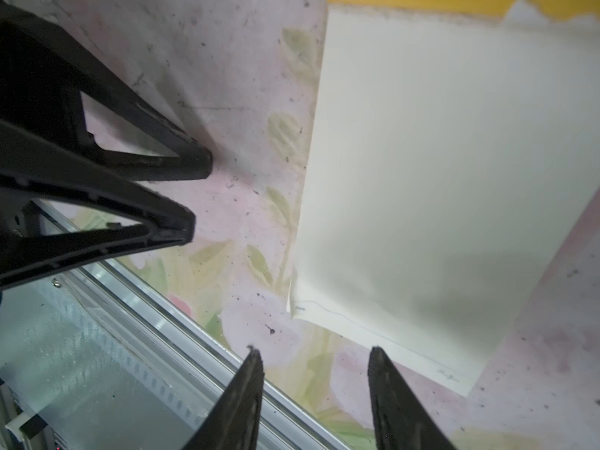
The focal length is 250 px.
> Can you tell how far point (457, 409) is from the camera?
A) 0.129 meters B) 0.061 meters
A
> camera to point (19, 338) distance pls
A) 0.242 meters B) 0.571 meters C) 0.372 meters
C
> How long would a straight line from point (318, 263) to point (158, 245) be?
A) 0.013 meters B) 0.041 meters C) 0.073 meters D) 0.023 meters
C
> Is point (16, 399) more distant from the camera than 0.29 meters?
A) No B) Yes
B
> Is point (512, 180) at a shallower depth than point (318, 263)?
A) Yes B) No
A
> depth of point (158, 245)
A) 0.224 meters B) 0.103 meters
B
